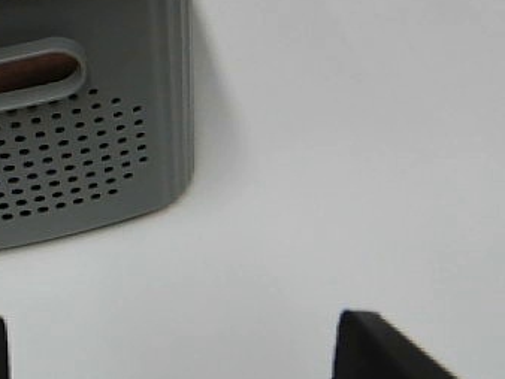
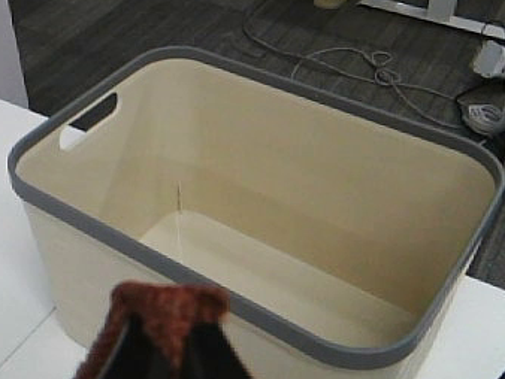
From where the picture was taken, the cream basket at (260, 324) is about 50.1 cm away.
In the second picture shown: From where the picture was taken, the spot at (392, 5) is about 290.9 cm away.
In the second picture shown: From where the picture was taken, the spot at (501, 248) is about 195.0 cm away.
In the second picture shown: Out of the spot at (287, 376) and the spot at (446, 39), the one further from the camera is the spot at (446, 39).
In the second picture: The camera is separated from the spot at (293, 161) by 75.0 cm.
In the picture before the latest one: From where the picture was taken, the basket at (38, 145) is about 37.4 cm away.
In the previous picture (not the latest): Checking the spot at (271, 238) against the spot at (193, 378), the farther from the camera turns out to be the spot at (271, 238).
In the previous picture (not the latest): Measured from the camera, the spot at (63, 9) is 31.1 cm away.
